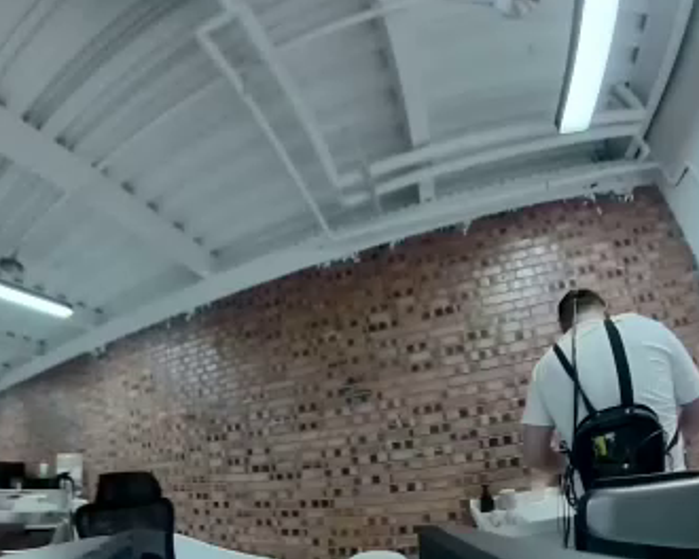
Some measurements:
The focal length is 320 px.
distance from camera to pixel (270, 536)? Reply in plain English.
Answer:
Estimated at 5.0 feet.
So how much further back is pixel (60, 318) than pixel (176, 399), then? Reply in plain English.
Answer:
By about 2.1 feet.
Which of pixel (191, 289) and pixel (397, 534) is the camera farther from? Reply in plain English.
Answer:
Pixel (191, 289) is more distant.
How far away does pixel (511, 174) sit from the point where this was shot? Reply in plain English.
Answer:
Close to 7.8 feet.
How far apart, point to point, are pixel (397, 534) and pixel (198, 267)? Reply in plain English.
Answer:
~8.0 feet
Can you tell how far pixel (198, 267) is from the camera? Reply in plain English.
Answer:
Estimated at 8.1 feet.
